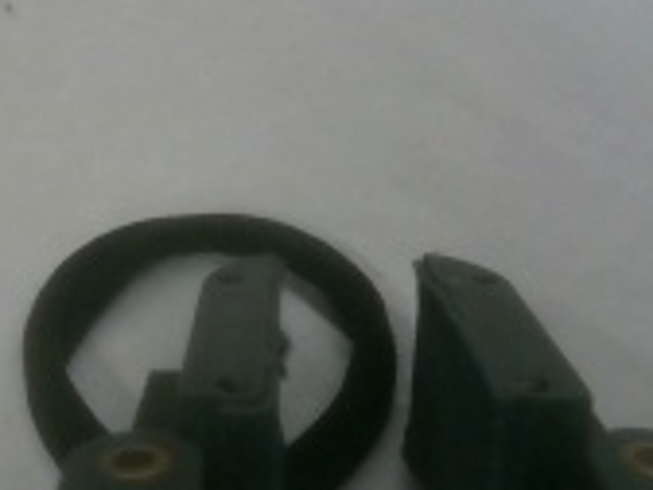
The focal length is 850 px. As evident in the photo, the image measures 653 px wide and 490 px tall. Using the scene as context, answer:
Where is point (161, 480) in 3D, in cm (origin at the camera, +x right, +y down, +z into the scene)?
(-1.3, 1.8, 6.5)

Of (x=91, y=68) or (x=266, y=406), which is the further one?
(x=91, y=68)

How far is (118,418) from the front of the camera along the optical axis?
113 mm

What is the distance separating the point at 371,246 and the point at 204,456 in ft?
0.189

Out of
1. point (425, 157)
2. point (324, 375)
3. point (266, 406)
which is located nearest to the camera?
point (266, 406)

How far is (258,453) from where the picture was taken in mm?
70

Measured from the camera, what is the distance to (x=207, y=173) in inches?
4.94

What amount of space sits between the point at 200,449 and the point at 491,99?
0.271ft

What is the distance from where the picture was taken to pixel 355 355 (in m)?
0.107

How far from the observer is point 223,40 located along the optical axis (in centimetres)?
13.5

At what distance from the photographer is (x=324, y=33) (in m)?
0.136

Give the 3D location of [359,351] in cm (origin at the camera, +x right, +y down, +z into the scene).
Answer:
(0.4, 1.3, 10.4)

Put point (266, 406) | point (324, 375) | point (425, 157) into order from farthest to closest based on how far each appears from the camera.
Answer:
point (425, 157) > point (324, 375) > point (266, 406)

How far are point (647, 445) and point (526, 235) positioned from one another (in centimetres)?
5.6

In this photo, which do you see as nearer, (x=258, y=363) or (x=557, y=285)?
(x=258, y=363)

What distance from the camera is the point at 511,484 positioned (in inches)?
2.85

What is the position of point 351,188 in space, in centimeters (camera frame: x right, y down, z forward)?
(0.3, -0.8, 12.6)

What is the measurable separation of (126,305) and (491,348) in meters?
0.059

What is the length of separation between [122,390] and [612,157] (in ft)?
0.260

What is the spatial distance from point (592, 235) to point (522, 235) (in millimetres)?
10

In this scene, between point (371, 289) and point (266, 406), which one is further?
point (371, 289)

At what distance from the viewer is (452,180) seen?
127 mm

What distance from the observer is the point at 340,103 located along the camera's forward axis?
13.1 cm
